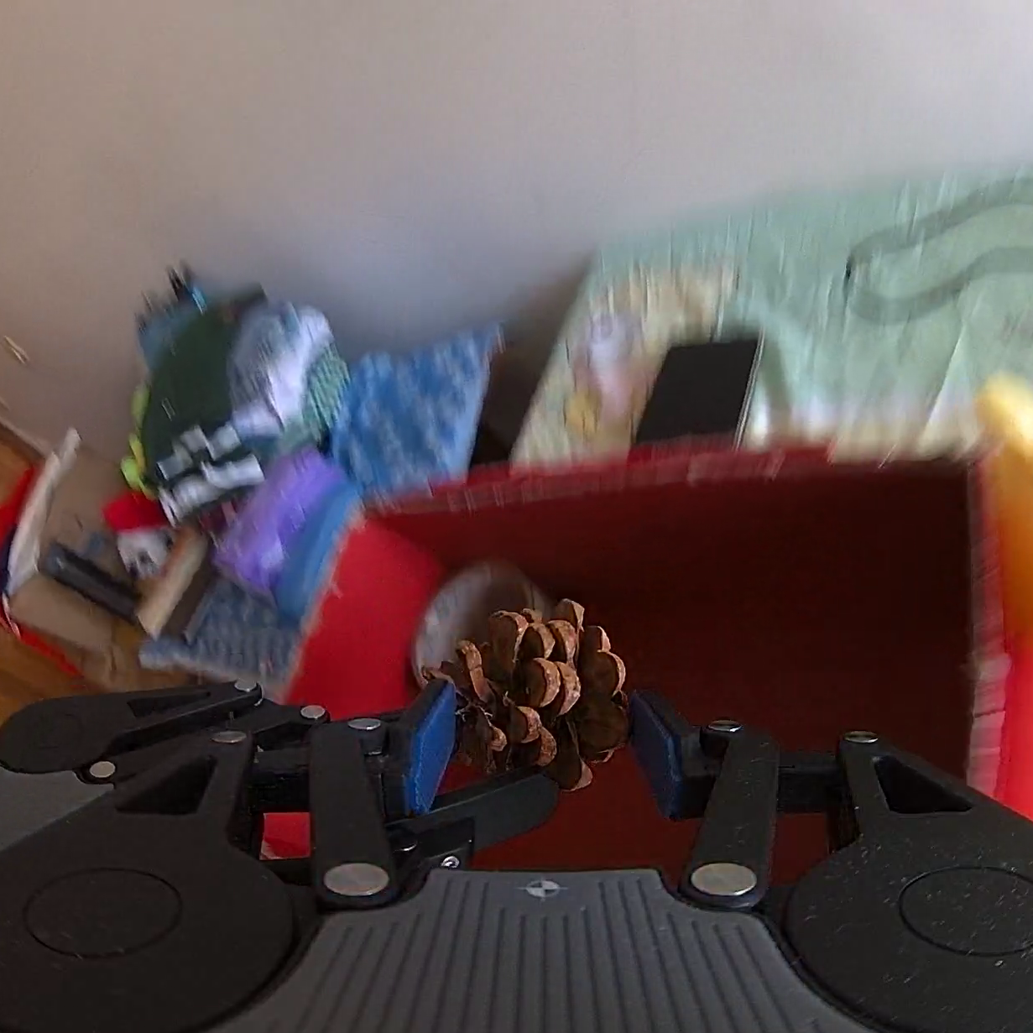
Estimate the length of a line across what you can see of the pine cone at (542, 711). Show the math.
True size ≈ 4.1 cm
Endpoints: (501, 612), (574, 788)
Apparent size = √((574 - 501)² + (788 - 612)²) = 191 px
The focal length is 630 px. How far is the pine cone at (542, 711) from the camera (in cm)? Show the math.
Depth = focal length · true size / apparent size = 630 · 4.1 / 191 = 13.5 cm
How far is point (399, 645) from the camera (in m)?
0.272
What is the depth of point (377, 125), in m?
0.431
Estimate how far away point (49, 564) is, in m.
0.648
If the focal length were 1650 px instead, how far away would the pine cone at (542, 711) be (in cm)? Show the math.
Depth = focal length · true size / apparent size = 1650 · 4.1 / 191 = 35.4 cm
